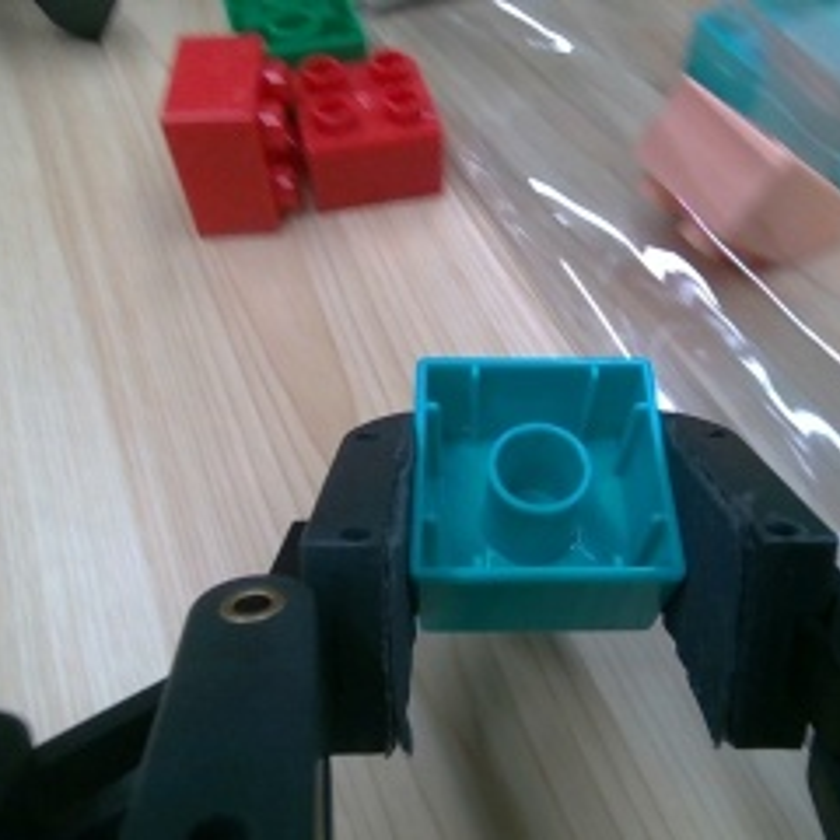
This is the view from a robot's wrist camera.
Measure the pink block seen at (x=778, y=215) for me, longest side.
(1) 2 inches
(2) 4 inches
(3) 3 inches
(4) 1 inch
1

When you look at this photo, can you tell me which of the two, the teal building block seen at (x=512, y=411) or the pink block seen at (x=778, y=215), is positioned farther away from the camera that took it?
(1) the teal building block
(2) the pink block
2

